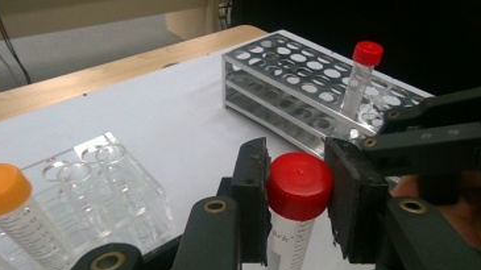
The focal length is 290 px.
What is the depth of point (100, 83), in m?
0.42
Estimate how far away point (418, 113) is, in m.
0.15
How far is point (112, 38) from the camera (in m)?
2.00
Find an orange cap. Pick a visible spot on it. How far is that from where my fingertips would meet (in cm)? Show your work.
Where the fingertips would meet: at (291, 163), depth: about 11.2 cm
Orange cap: at (8, 187), depth: about 11.5 cm
Ahead = object depth - fingertip depth = 11.5 - 11.2 = 0.3 cm
Right of the fingertips: about -11.5 cm
Down from the fingertips: about 1.0 cm
Distance = sqrt(ahead^2 + right^2 + down^2) = sqrt(0.3^2 + (-11.5)^2 + 1.0^2) = 11.5 cm
